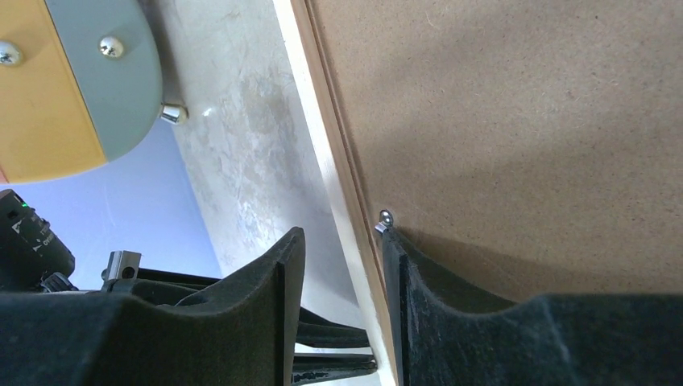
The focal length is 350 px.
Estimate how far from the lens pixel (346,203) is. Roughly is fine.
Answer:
The depth is 16 cm.
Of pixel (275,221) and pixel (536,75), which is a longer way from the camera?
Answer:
I'd go with pixel (275,221).
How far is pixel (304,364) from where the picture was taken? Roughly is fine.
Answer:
Roughly 17 cm from the viewpoint.
